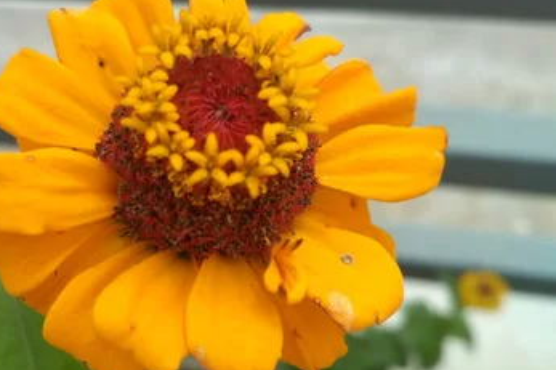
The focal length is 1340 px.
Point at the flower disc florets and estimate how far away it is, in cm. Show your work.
Position in the image: (212, 143)
Edges: (202, 258), (221, 21)
Apparent size = √((221 − 202)² + (258 − 21)²) = 238 px
Physical size ≈ 3.2 cm
Distance = focal length × physical size ÷ apparent size = 1340 × 3.2 ÷ 238 = 18.0 cm
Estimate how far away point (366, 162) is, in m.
0.188
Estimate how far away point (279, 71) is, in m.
0.186
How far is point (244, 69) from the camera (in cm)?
18.6
